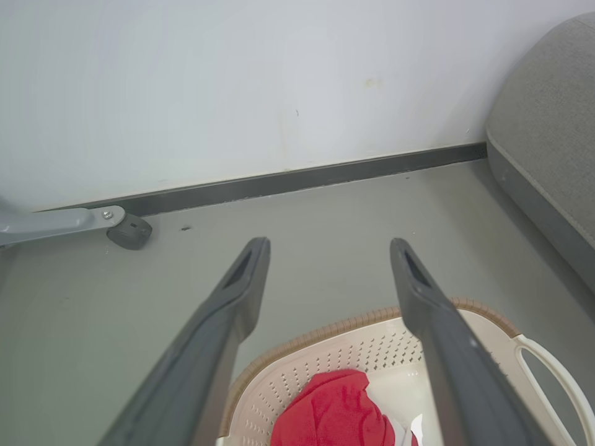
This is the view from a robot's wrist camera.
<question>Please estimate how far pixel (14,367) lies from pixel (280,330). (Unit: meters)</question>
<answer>about 0.371 meters</answer>
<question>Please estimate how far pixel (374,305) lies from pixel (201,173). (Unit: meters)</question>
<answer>about 0.384 meters</answer>
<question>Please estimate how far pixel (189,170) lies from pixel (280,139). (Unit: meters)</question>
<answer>about 0.171 meters</answer>
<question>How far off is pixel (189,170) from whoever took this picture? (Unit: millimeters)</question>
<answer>about 565 millimeters</answer>
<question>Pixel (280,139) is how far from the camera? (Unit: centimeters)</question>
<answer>about 55.0 centimeters</answer>
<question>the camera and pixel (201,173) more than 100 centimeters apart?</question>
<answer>no</answer>
